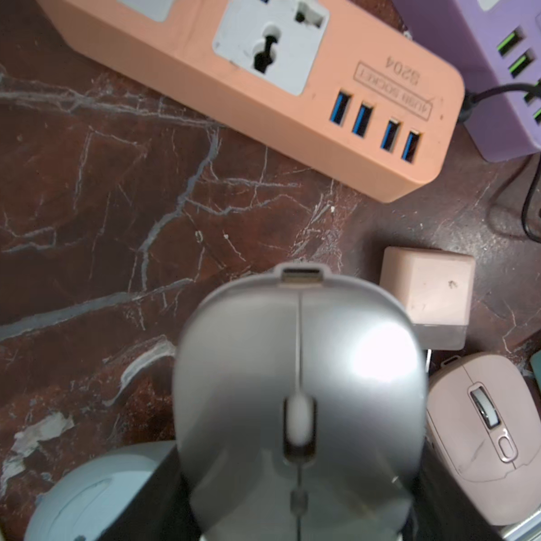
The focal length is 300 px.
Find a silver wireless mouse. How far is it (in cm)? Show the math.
Pixel: (299, 384)
Edges: (173, 402), (425, 402)
Apparent span = 425 − 173 = 252 px
Real span ≈ 5.1 cm
Depth = focal length × real span / apparent span = 300 × 5.1 / 252 = 6.1 cm
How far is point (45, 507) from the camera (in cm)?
12.0
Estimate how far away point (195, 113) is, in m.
0.140
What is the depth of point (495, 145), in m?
0.150
